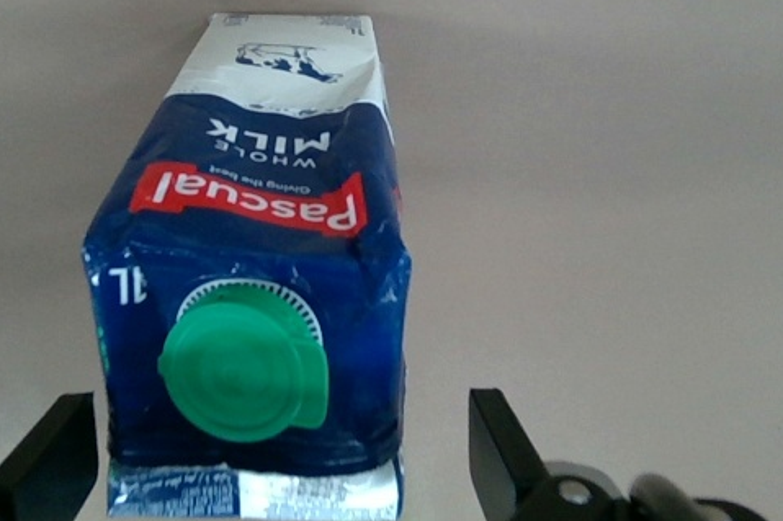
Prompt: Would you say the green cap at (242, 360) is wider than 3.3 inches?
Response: No.

